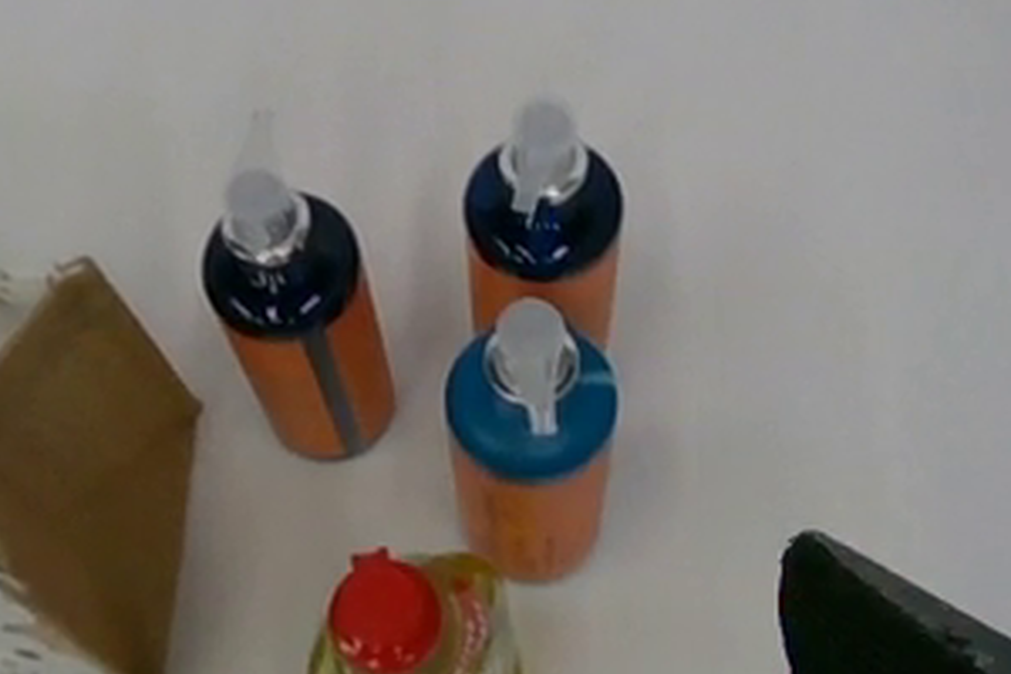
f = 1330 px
<question>Quick one: is the red cap at 382,618 under 0.07 m wide?</question>
<answer>yes</answer>
